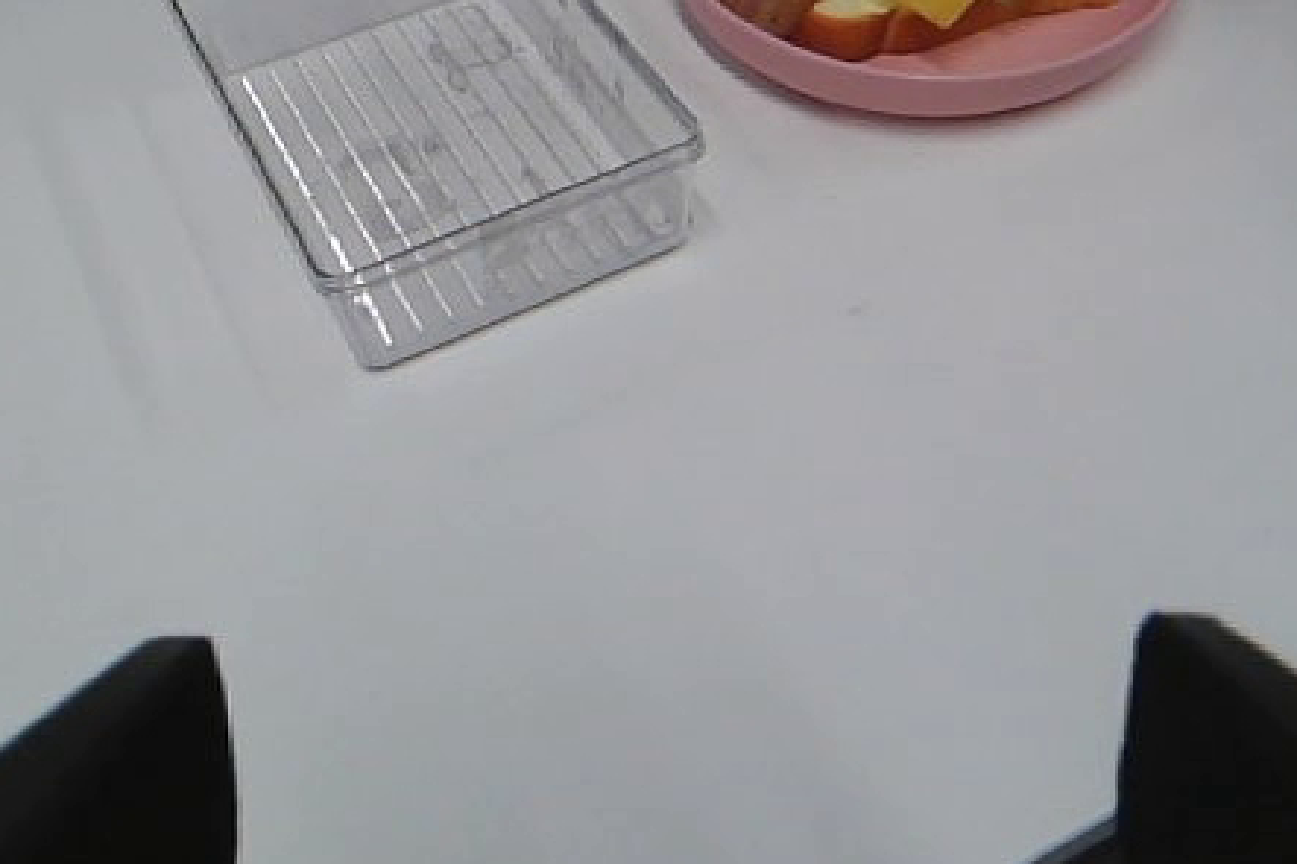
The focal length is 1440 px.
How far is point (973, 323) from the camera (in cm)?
47.3
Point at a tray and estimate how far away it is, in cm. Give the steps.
Location: (469, 147)
Opposite edges: (267, 186), (603, 11)
Span in the image = sqrt((603 - 267)**2 + (186 - 11)**2) = 379 px
Physical span ~ 13.8 cm
Distance = focal length * physical span / span in the image = 1440 * 13.8 / 379 = 52.4 cm
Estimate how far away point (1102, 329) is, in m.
0.47
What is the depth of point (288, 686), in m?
0.40
